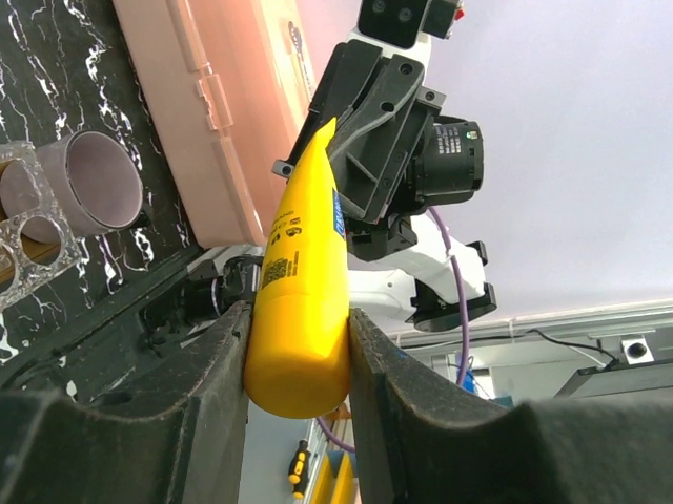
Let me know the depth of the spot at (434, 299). 23.9in.
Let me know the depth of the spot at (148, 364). 21.8in.
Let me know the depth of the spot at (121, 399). 2.7in.
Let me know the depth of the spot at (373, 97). 10.4in.
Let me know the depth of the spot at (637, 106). 28.0in.
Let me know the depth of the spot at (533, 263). 32.5in.
